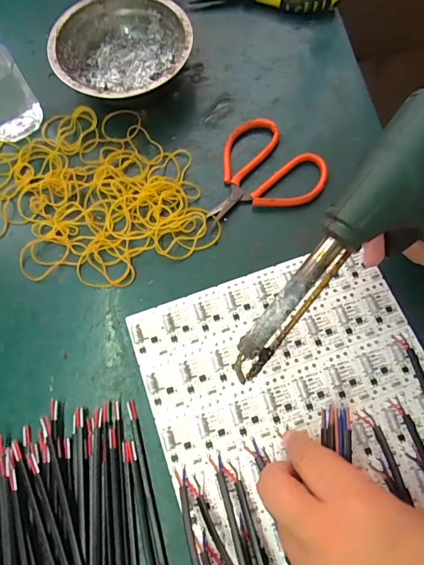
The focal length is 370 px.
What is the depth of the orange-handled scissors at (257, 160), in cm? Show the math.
Edge pixels: (223, 170), (328, 170)
Real size across the line of sight ≈ 9.3 cm
Size in pixels = 328 - 223 = 105 px
Depth = focal length · real size / size in pixels = 370 · 9.3 / 105 = 32.8 cm
